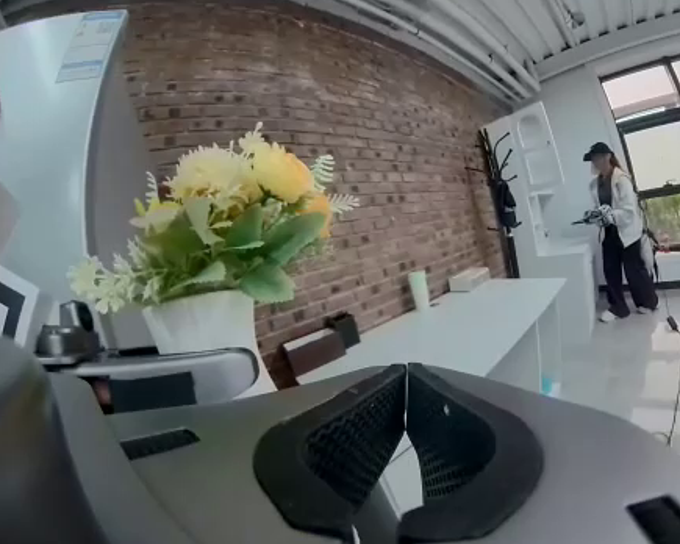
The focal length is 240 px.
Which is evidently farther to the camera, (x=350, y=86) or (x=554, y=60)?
(x=554, y=60)

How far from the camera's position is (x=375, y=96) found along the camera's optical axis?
1121 millimetres

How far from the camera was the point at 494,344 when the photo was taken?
1.992 feet

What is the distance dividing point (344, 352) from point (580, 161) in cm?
300.0

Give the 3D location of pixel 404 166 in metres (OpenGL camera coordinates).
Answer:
(0.338, 0.590, -1.200)

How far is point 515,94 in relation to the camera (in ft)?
5.90

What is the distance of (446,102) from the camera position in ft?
4.63

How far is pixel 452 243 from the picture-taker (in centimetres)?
135.4

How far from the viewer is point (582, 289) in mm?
1128

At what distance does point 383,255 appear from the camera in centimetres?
112.2

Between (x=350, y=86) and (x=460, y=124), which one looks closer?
(x=350, y=86)

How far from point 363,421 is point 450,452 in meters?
0.03

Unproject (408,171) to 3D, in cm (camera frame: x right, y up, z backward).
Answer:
(36.8, 56.9, -121.1)

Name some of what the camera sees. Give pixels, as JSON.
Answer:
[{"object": "vase", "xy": [204, 318]}, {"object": "flowers", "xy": [221, 225]}]

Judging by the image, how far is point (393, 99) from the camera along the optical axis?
1.18 m

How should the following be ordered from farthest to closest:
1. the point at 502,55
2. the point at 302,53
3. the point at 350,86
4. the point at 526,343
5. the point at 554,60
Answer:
the point at 554,60, the point at 502,55, the point at 350,86, the point at 302,53, the point at 526,343

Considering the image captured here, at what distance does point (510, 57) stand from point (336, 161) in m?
1.96

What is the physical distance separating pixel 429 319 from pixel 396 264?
0.33m
